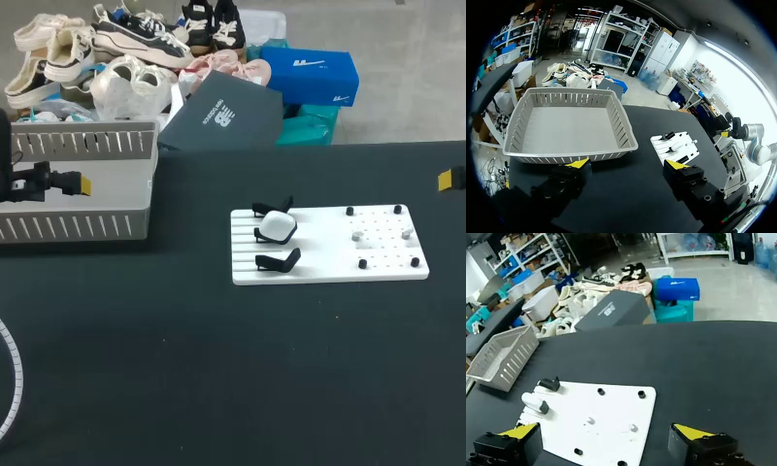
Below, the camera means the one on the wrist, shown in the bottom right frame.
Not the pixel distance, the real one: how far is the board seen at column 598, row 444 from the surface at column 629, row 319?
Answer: 0.62 meters
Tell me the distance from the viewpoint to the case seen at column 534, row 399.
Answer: 0.32 meters
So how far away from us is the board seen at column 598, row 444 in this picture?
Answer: 0.25 meters
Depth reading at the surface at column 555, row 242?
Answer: 2.88 meters
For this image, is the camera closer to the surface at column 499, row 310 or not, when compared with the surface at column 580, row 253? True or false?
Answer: true
